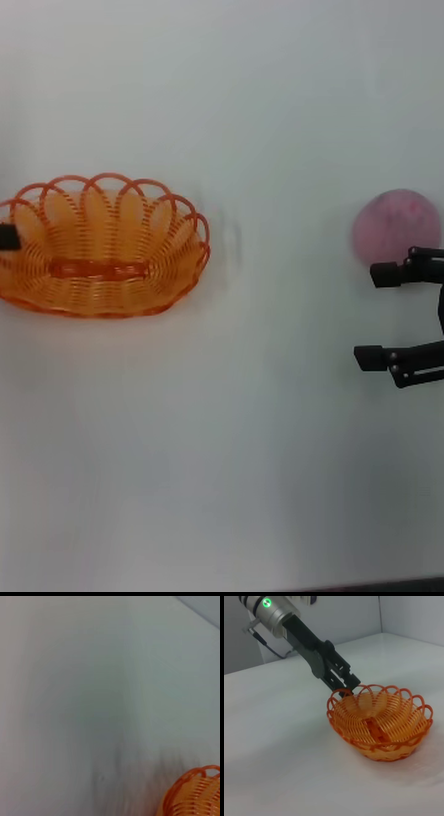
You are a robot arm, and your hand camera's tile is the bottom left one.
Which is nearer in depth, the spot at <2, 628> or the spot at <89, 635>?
The spot at <2, 628>.
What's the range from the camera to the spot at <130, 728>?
About 24 centimetres.
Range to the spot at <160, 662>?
About 30 centimetres.
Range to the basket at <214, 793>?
About 24 centimetres.
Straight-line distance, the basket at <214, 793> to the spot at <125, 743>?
About 9 centimetres.
